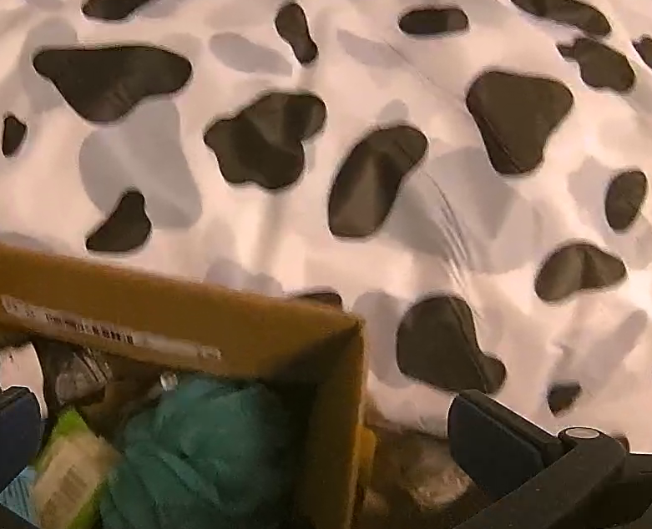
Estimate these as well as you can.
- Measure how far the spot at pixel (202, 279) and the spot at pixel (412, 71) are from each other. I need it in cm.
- 19.7 cm
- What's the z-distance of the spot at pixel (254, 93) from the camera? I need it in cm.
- 37.7 cm
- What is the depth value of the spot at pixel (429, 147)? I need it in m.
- 0.367 m
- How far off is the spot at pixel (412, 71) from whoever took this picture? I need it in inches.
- 15.8 in
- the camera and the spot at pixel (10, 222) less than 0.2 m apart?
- No
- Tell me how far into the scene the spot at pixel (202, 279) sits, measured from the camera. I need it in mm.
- 340 mm
